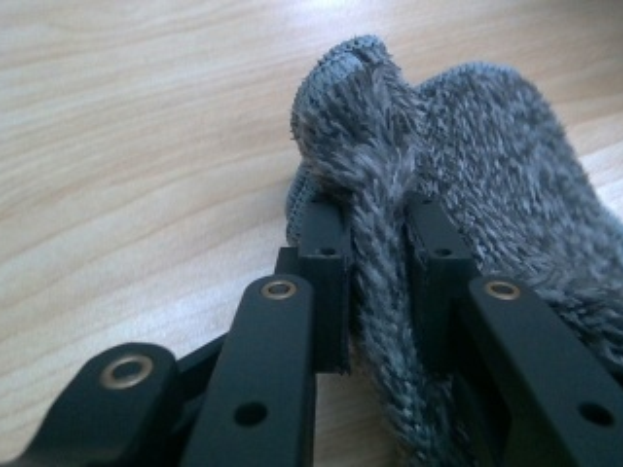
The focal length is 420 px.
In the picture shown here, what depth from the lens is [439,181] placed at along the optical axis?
0.387 ft

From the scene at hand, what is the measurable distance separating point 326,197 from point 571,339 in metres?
0.06

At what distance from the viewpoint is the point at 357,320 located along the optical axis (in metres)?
0.09

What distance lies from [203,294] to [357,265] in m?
0.07

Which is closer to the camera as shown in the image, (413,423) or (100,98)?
(413,423)

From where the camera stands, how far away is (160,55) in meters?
0.19

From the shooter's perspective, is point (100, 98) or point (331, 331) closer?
point (331, 331)

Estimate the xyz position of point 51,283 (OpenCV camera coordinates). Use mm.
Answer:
(-85, 16, 144)

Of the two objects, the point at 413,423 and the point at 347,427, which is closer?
the point at 413,423

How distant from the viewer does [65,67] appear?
187mm

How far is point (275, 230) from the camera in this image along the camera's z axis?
148mm

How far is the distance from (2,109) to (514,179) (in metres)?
0.20

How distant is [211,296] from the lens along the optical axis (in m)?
0.14

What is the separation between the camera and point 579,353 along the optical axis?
0.06m

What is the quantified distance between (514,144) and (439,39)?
81 millimetres

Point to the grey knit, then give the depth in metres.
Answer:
(370, 209), 0.095 metres

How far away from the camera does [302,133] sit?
4.14 inches

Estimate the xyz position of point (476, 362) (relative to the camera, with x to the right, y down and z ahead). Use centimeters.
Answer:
(2.9, 2.3, 7.2)
